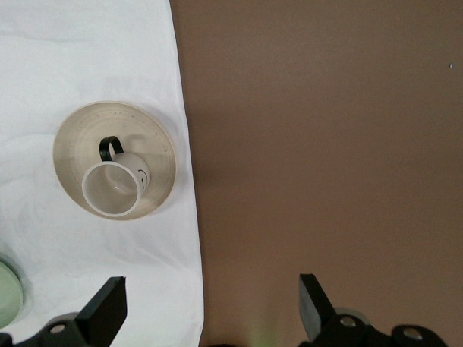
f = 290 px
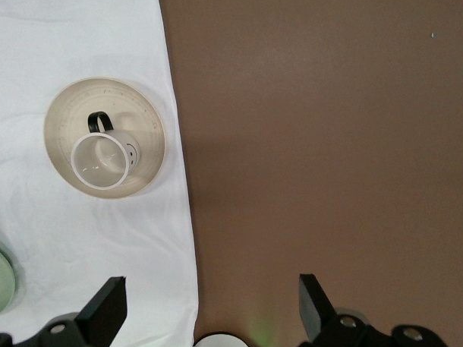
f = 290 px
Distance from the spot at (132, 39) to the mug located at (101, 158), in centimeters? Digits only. 22.7
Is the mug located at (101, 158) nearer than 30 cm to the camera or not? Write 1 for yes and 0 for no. 0
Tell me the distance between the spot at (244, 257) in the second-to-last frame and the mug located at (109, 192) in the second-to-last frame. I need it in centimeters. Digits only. 30.5
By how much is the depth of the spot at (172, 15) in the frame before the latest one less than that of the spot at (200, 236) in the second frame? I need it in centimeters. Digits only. 13.5
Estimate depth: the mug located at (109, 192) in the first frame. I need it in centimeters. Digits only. 55.8
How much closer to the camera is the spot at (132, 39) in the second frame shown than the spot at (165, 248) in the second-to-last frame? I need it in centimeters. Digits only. 9.2
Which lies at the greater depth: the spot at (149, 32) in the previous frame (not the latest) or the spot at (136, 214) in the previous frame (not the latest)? spot at (136, 214) in the previous frame (not the latest)
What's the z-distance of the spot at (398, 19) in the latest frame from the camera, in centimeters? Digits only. 51.5
